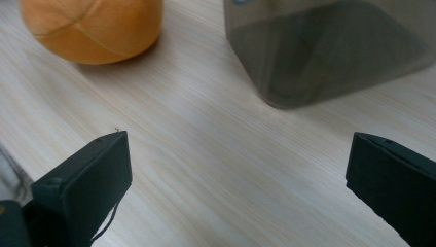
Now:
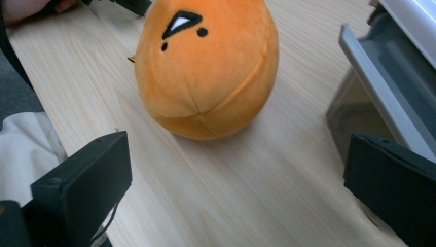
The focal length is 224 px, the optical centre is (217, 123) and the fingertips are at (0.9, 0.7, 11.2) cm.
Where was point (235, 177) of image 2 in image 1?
[152, 100]
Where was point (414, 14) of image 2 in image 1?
out of view
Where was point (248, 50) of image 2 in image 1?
out of view
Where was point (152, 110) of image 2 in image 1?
[36, 33]
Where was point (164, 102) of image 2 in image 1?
[38, 15]
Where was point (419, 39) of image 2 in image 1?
out of view
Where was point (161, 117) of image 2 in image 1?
[45, 36]
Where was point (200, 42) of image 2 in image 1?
out of view
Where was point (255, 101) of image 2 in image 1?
[131, 7]
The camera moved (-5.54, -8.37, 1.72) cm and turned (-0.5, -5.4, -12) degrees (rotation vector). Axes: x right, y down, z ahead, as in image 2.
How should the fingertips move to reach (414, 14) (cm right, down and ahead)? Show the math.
Same point in image 1: out of view, so can't triangulate
Depth by eye ≈ 10.9 cm
Right of the camera = (x − centre x) × depth / focal length = (414 − 217) × 10.9 / 224 = 9.6 cm
Down from the camera = (y − centre y) × depth / focal length = (14 − 123) × 10.9 / 224 = -5.3 cm
Offset = (right, down, depth) − fingertips = (9.6, -5.3, 10.9) − (0.9, 0.7, 11.2) = (8.7, -6.0, -0.3) cm
Between the fingers? no
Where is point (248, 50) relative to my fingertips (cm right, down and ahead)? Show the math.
Same point in image 1: out of view, so can't triangulate
Depth by eye ≈ 13.9 cm
Right of the camera = (x − centre x) × depth / focal length = (248 − 217) × 13.9 / 224 = 1.9 cm
Down from the camera = (y − centre y) × depth / focal length = (50 − 123) × 13.9 / 224 = -4.5 cm
Offset = (right, down, depth) − fingertips = (1.9, -4.5, 13.9) − (0.9, 0.7, 11.2) = (1.0, -5.2, 2.7) cm
Between the fingers? no
